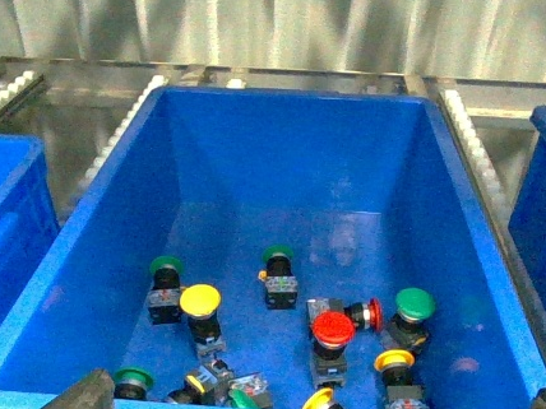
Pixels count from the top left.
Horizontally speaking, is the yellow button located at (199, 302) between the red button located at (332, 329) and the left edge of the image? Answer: yes
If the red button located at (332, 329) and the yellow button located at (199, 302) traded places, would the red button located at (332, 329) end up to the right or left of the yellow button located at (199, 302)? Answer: left
